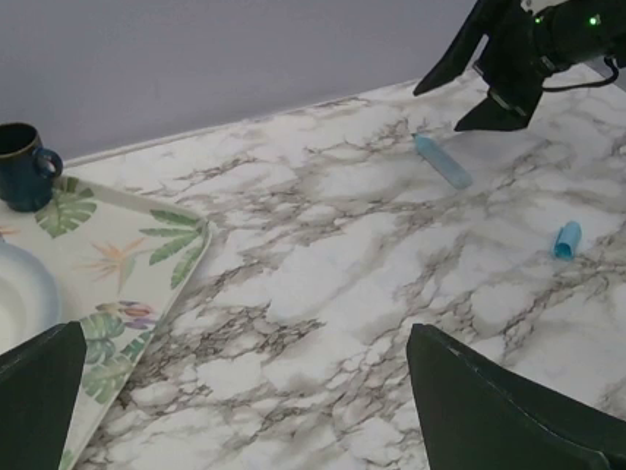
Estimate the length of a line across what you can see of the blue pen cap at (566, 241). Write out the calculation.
Real size ~ 4.2 cm
Edges: (561, 258), (574, 221)
Size in the image = sqrt((574 - 561)**2 + (258 - 221)**2) = 39 px
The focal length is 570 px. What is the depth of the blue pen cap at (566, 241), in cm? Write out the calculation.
Distance from the camera = focal length * real size / size in the image = 570 * 4.2 / 39 = 61.4 cm
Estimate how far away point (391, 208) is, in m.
0.638
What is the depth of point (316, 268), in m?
0.583
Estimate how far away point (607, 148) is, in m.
0.703
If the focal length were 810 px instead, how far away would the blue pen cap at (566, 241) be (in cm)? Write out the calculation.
Distance from the camera = focal length * real size / size in the image = 810 * 4.2 / 39 = 87.2 cm
